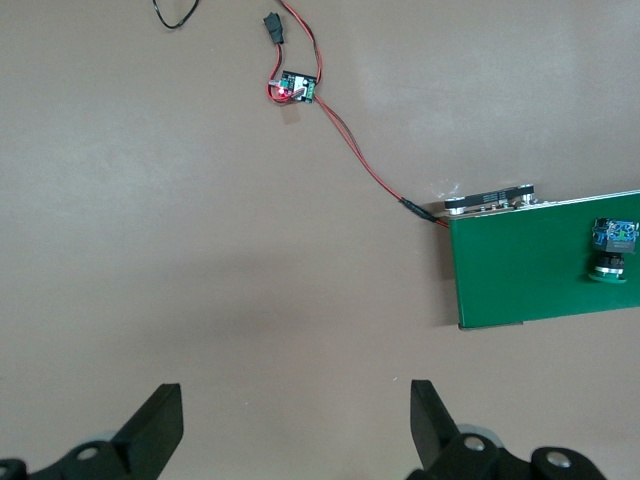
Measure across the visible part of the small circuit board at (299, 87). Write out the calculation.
True size ≈ 5.0 cm
Edges: (279, 83), (314, 90)
Apparent size = √((314 - 279)² + (90 - 83)²) = 36 px
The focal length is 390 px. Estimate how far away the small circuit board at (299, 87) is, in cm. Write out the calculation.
Depth = focal length · true size / apparent size = 390 · 5.0 / 36 = 54.2 cm
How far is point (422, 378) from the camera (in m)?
0.611
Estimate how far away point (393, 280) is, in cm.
58.6
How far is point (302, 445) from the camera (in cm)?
64.8
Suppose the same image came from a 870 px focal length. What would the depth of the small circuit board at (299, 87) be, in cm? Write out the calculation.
Depth = focal length · true size / apparent size = 870 · 5.0 / 36 = 120.8 cm
